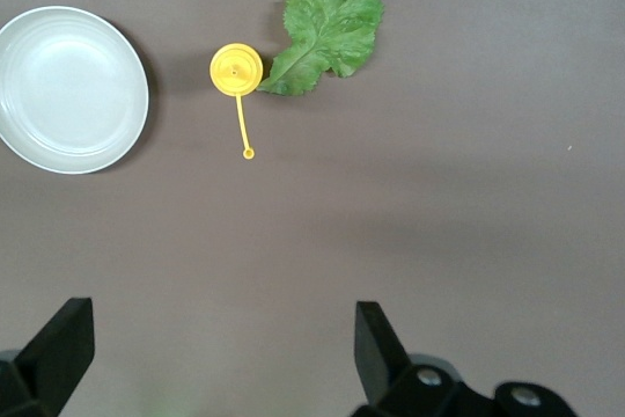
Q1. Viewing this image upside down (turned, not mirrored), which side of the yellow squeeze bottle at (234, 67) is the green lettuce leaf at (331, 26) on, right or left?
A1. left

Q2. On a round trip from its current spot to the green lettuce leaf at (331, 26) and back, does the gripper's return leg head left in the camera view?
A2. yes

